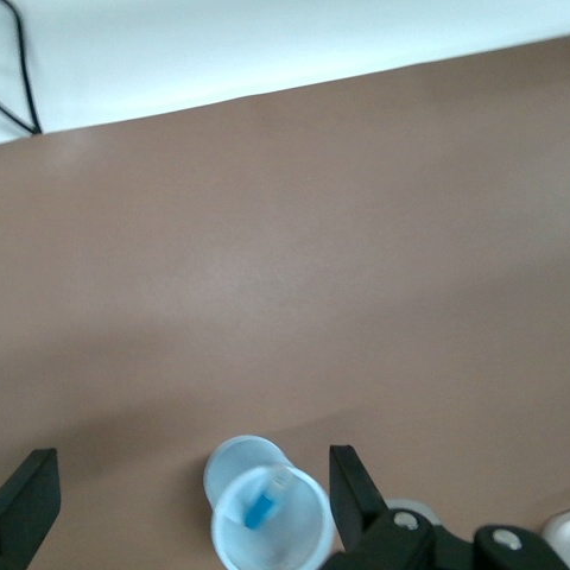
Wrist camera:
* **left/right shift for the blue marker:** Right by 4.8 cm.
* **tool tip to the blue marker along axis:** 21.8 cm.
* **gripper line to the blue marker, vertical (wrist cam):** Down by 15.7 cm.
